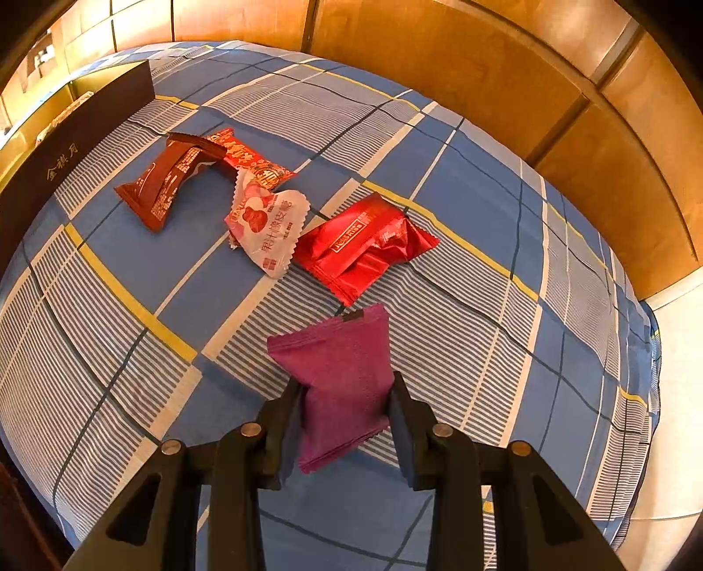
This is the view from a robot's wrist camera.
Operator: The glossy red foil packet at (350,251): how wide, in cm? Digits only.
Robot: 4
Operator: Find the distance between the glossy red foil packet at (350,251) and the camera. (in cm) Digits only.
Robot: 14
